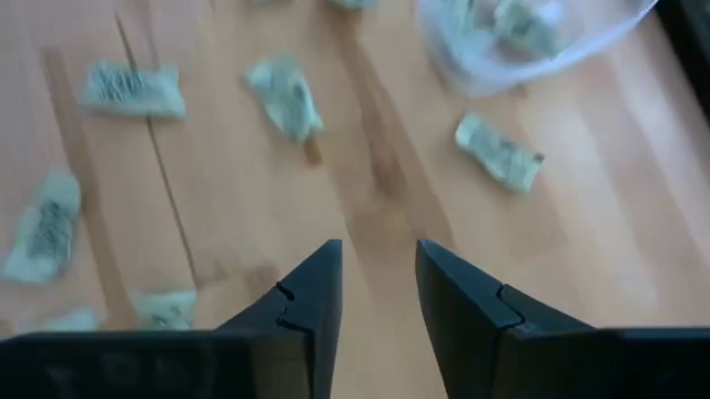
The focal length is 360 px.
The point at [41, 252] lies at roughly 7.1 inches from the camera.
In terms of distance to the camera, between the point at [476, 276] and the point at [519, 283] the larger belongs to the point at [519, 283].
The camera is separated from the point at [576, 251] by 8.9 inches.
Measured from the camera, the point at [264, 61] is 8.6 inches away.
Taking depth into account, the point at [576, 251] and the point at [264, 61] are 8.9 inches apart.
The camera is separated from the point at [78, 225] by 7.4 inches.
